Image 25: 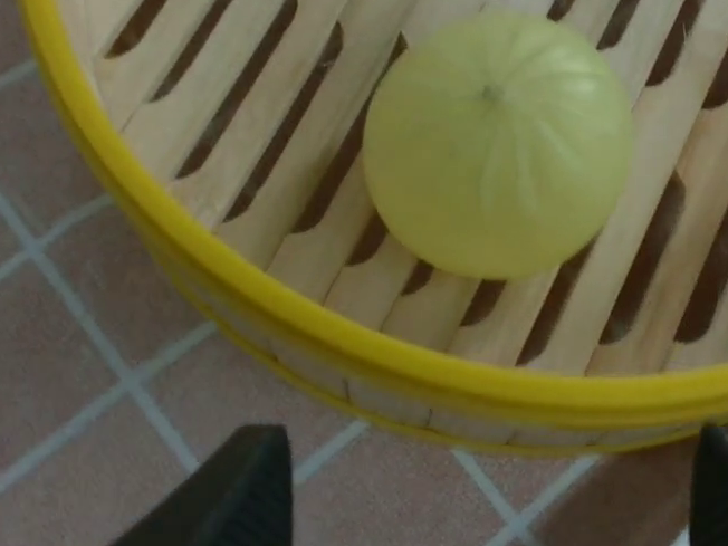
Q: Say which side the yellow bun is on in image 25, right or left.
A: Right.
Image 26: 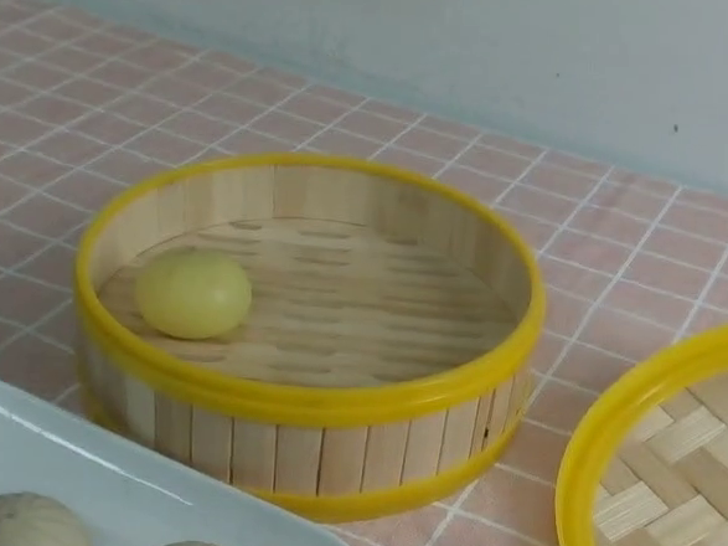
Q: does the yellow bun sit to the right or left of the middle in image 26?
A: Left.
